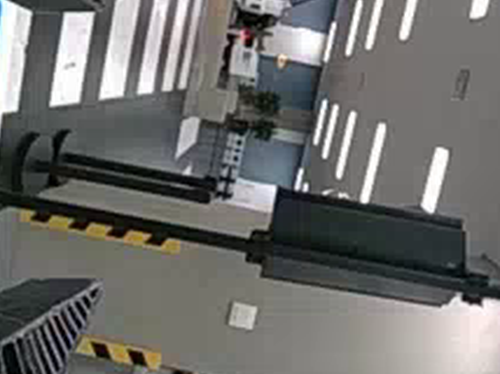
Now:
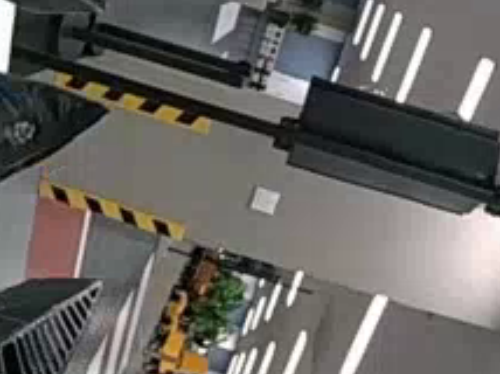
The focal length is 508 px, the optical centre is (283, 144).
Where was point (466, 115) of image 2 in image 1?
[429, 206]
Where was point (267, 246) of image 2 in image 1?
[250, 364]
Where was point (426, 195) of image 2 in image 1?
[401, 291]
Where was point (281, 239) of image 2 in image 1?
[264, 354]
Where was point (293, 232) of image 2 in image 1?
[274, 346]
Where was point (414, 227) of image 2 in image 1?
[395, 327]
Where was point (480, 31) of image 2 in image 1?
[430, 123]
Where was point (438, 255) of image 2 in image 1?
[424, 352]
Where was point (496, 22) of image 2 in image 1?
[443, 112]
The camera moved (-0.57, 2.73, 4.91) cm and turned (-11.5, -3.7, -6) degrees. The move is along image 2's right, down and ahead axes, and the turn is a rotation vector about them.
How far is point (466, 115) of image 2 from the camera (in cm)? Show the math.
Same point in image 1: (429, 206)
Lens distortion: small
Corrected for the turn = (429, 206) rotated by (11.5, 3.7, 6) degrees = (462, 121)
Disparity in y = 121 - 115 = 6 px, too small to triangulate
Estimated depth ≈ 417.7 cm
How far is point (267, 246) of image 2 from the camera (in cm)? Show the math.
Same point in image 1: (250, 364)
Lens distortion: small
Corrected for the turn = (250, 364) rotated by (11.5, 3.7, 6) degrees = (268, 248)
Disparity in y = 248 - 246 = 2 px, too small to triangulate
Estimated depth ≈ 256.7 cm
